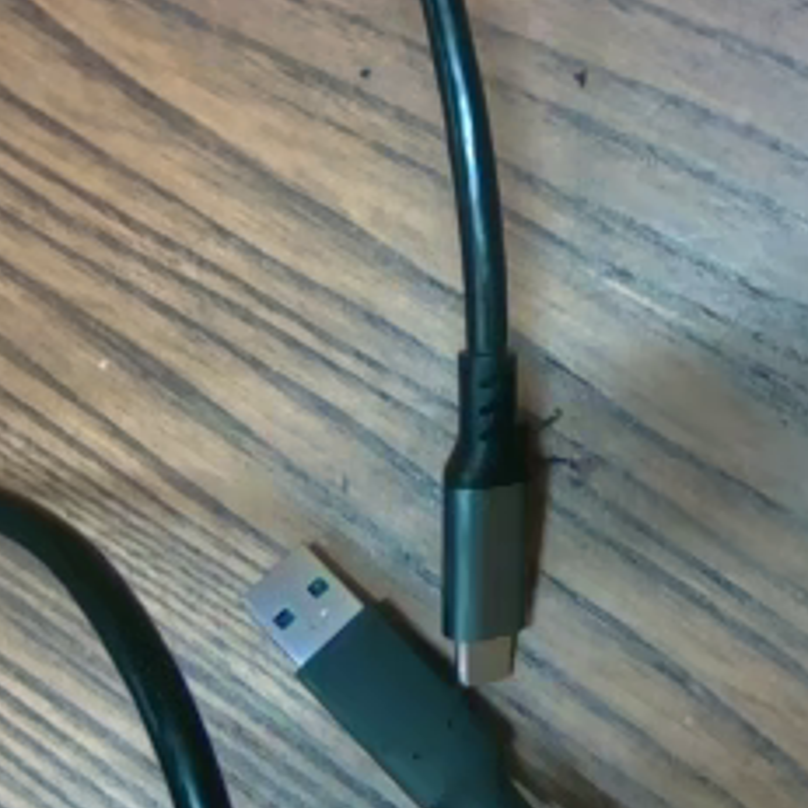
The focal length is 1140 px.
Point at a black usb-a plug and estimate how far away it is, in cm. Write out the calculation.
Pixel: (379, 683)
Edges: (364, 749), (446, 667)
Apparent size = sqrt((446 - 364)^2 + (749 - 667)^2) = 116 px
Physical size ≈ 1.5 cm
Distance = focal length * physical size / apparent size = 1140 * 1.5 / 116 = 14.7 cm
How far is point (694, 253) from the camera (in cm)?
14.0
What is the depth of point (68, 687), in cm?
16.7
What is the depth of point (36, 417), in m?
0.17
